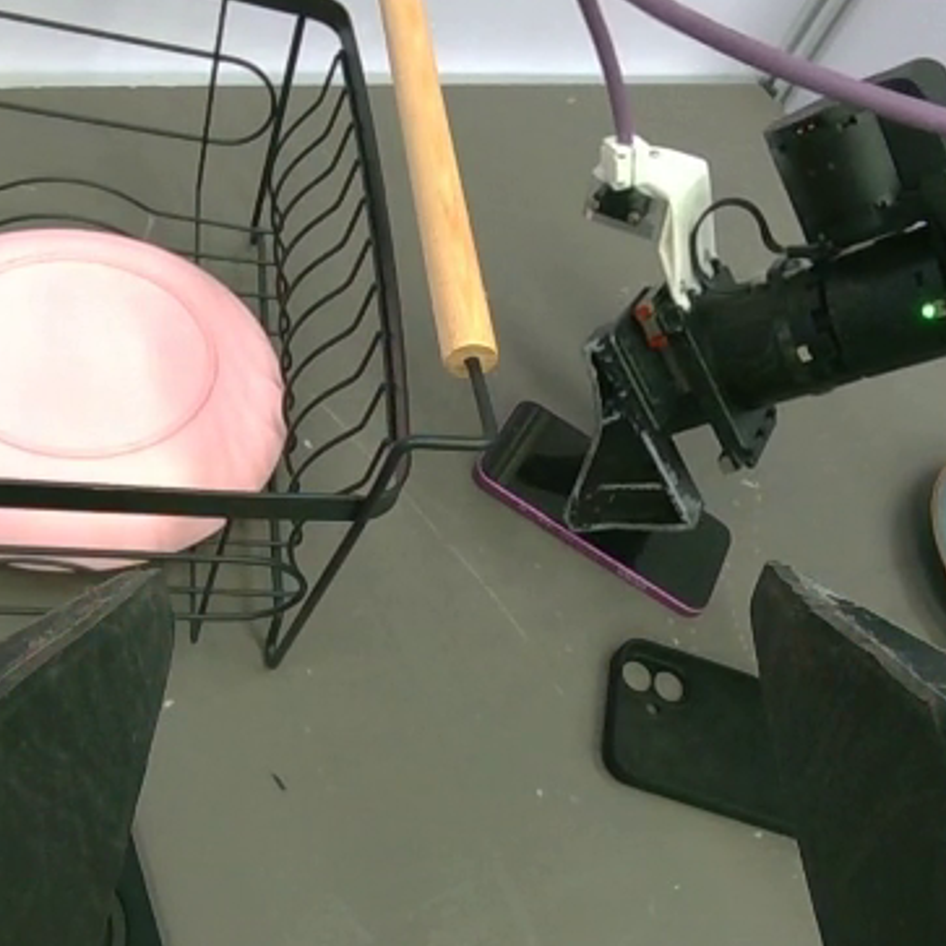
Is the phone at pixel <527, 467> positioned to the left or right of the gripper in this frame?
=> Right.
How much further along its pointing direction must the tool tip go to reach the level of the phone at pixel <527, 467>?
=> Approximately 28.1 centimetres.
